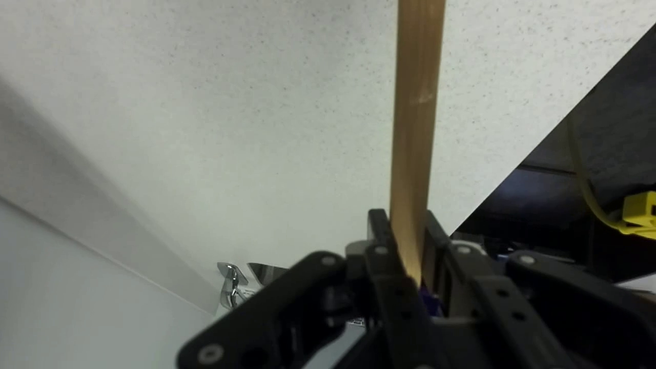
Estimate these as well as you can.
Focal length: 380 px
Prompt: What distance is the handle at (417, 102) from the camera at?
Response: ~12 centimeters.

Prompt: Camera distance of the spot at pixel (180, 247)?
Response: ~92 centimeters.

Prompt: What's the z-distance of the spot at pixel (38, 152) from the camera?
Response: ~55 centimeters.

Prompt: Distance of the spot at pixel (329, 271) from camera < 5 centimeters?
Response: No.

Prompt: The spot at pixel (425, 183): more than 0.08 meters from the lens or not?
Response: Yes.

